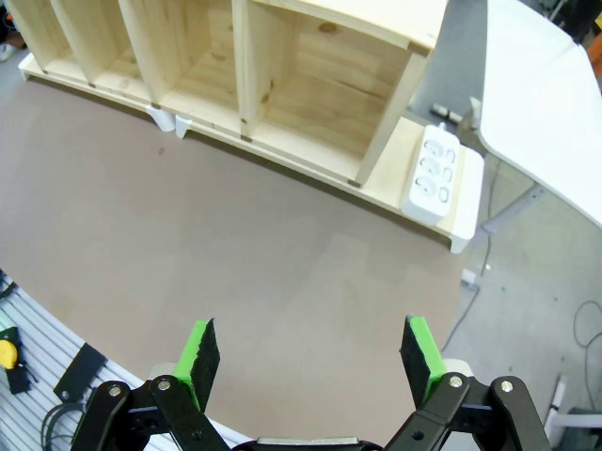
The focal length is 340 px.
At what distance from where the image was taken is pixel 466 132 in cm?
178.7

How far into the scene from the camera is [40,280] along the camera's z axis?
47.0 cm

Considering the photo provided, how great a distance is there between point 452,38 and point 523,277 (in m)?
1.97

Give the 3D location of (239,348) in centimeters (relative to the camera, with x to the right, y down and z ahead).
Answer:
(-9.2, 16.9, 47.7)

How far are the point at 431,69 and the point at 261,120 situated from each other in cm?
205.3

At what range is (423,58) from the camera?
284 millimetres

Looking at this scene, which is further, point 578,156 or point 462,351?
point 462,351

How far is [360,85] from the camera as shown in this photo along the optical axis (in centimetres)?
56.9

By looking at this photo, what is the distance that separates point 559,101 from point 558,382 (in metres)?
1.46

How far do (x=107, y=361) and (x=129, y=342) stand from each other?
17.3cm

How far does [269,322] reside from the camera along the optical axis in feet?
1.63

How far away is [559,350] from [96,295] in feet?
6.80

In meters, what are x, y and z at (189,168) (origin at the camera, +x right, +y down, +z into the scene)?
(-0.199, -0.114, 0.576)

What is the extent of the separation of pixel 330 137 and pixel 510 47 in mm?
916

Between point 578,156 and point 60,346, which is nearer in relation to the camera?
point 60,346

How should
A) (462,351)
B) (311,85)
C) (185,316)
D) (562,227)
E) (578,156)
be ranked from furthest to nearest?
1. (562,227)
2. (462,351)
3. (578,156)
4. (311,85)
5. (185,316)

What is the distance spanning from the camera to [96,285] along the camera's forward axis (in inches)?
19.00

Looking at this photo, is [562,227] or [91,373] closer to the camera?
[91,373]

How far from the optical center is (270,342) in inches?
19.11

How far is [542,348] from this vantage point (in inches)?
55.96

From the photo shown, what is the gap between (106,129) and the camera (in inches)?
23.32

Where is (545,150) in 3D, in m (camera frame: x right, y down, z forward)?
(0.653, -0.221, 0.734)

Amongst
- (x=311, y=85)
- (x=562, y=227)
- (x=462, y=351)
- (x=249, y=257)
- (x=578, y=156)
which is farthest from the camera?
(x=562, y=227)
